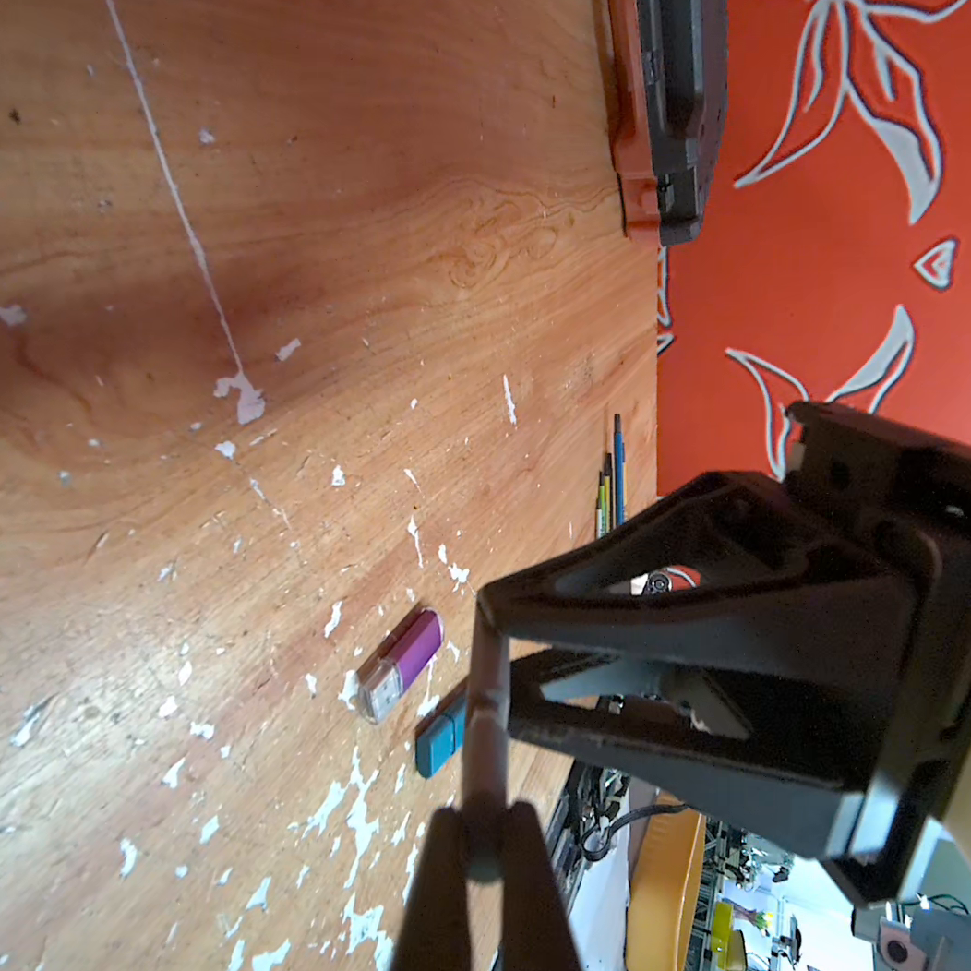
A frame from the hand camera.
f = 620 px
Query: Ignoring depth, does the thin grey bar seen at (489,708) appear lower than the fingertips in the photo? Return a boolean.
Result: False
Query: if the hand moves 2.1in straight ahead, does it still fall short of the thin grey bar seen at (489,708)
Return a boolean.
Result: False
